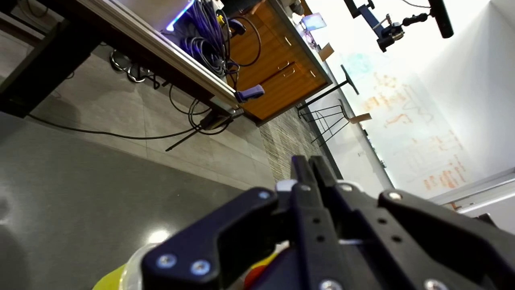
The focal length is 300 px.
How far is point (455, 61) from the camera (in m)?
4.496
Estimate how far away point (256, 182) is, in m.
2.541
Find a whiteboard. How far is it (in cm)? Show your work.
Pixel: (419, 148)
Edge pixels: (356, 53), (446, 191)
Span in the image = sqrt((446 - 356)^2 + (191 - 53)^2) = 165 px
Actual span ≈ 267.1 cm
Depth = focal length * actual span / span in the image = 300 * 267.1 / 165 = 485.6 cm
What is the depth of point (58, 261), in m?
0.202
